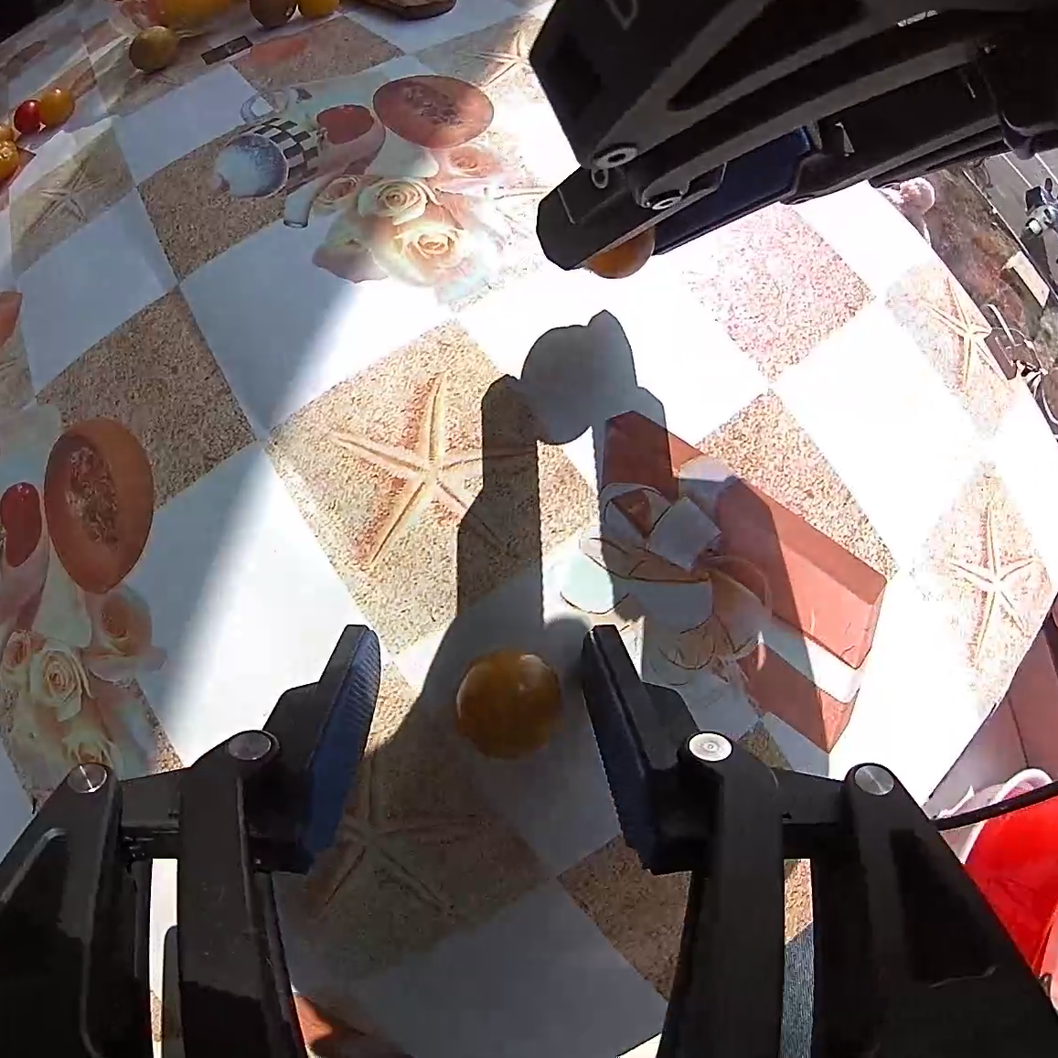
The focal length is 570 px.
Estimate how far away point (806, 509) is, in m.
0.14
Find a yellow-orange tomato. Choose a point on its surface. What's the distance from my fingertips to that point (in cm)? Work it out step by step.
Where the fingertips would meet: at (479, 641), depth ≈ 13.1 cm
Yellow-orange tomato: at (507, 703), depth ≈ 11.3 cm
Ahead = object depth - fingertip depth = 11.3 - 13.1 = -1.8 cm
Right of the fingertips ≈ 0.6 cm
Down from the fingertips ≈ 0.9 cm
Total distance = √(ahead² + right² + down²) = √((-1.8)² + 0.6² + 0.9²) = 2.1 cm
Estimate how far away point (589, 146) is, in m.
0.06
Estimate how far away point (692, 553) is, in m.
0.13
